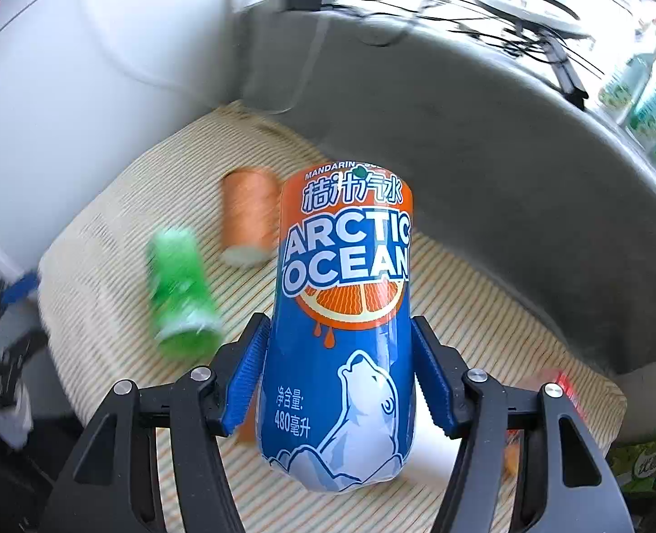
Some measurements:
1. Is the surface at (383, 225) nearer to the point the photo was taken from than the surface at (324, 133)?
Yes
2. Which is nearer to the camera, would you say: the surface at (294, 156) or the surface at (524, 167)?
surface at (524, 167)
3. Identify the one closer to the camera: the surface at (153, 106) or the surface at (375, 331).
surface at (375, 331)
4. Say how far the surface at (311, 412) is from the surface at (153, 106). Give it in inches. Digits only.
20.6
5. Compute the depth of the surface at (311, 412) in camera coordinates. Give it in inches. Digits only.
3.1
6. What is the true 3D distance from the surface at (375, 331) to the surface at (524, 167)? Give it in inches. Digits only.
8.8
